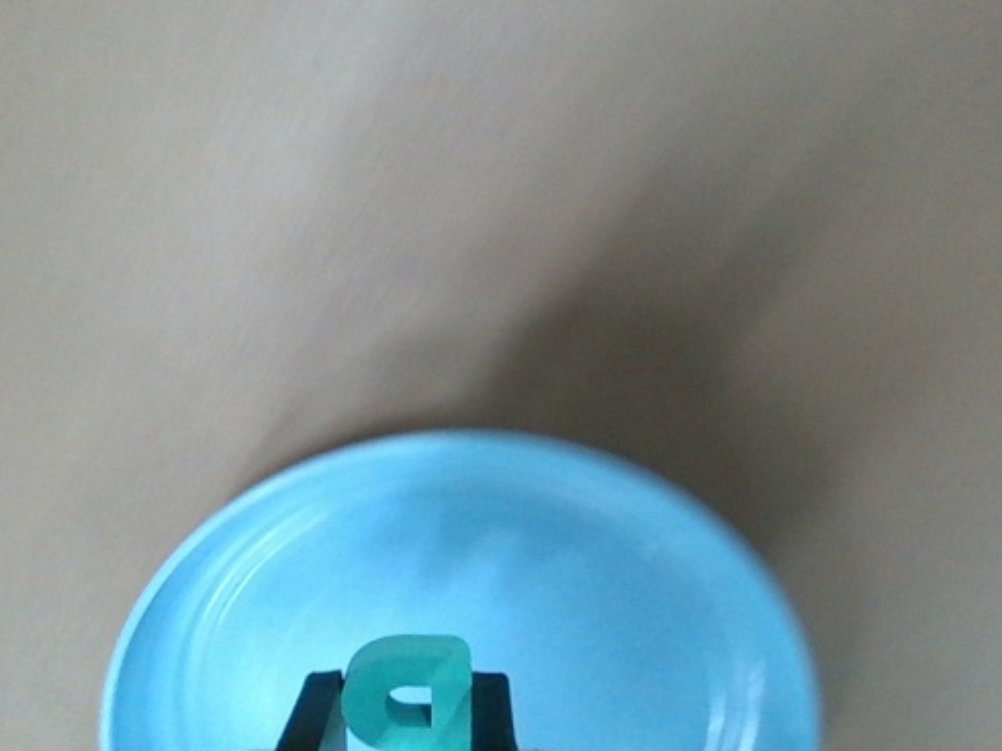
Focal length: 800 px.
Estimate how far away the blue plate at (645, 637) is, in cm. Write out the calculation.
True size ~ 17.3 cm
Opposite edges: (134, 608), (806, 649)
Apparent size = sqrt((806 - 134)**2 + (649 - 608)**2) = 673 px
Depth = focal length * true size / apparent size = 800 * 17.3 / 673 = 20.6 cm
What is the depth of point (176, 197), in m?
0.196
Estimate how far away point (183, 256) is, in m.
0.201
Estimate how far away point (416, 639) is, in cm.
15.3
